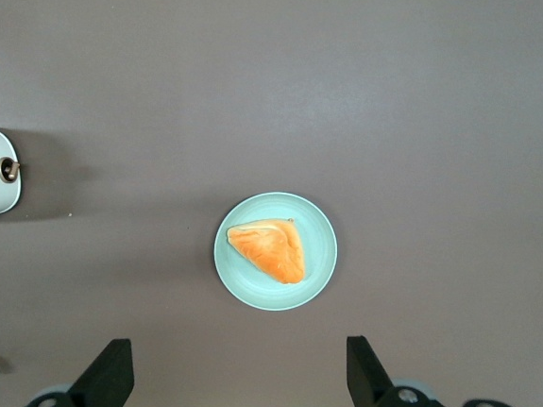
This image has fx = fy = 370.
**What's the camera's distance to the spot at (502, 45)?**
Roughly 58.3 centimetres from the viewpoint.

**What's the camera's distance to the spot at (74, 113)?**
Roughly 56.7 centimetres from the viewpoint.

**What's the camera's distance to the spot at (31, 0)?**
Roughly 54.1 centimetres from the viewpoint.

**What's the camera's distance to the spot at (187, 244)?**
Roughly 60.6 centimetres from the viewpoint.

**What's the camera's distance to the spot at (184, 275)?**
Roughly 61.4 centimetres from the viewpoint.

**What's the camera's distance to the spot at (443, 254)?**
Roughly 63.0 centimetres from the viewpoint.

